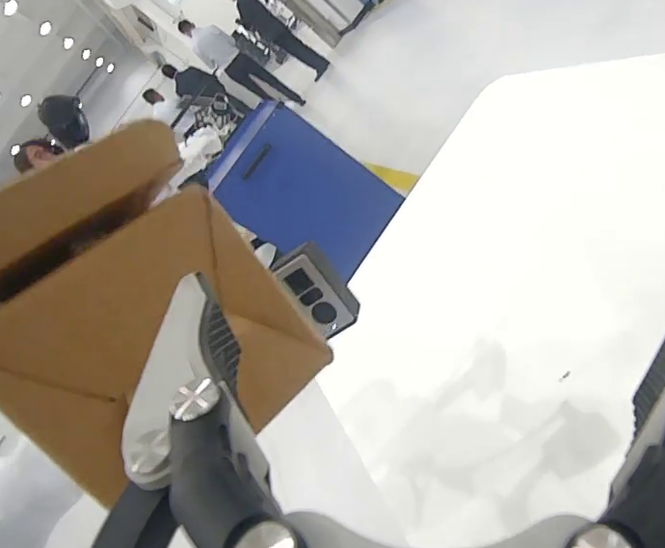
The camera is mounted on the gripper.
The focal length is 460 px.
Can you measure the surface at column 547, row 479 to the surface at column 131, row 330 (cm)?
32.6 cm
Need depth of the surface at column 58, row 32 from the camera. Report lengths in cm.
645.6 cm
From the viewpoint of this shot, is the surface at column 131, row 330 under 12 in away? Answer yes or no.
yes
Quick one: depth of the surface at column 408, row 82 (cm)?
334.3 cm
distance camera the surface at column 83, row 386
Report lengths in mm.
159 mm
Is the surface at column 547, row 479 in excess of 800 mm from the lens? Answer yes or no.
no
